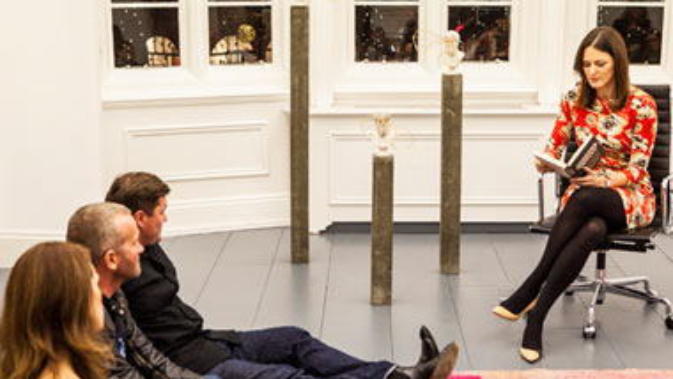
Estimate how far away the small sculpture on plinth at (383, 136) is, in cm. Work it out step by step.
Edge pixels: (383, 112), (385, 155)
Actual size ≈ 20.8 cm
Apparent size = √((385 - 383)² + (155 - 112)²) = 43 px
Focal length ≈ 1100 px
Depth = focal length · actual size / apparent size = 1100 · 20.8 / 43 = 532.1 cm
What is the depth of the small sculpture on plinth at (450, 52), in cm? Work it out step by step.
Edge pixels: (451, 30), (451, 73)
Actual size ≈ 22.5 cm
Apparent size = 73 - 30 = 43 px
Depth = focal length · actual size / apparent size = 1100 · 22.5 / 43 = 575.6 cm
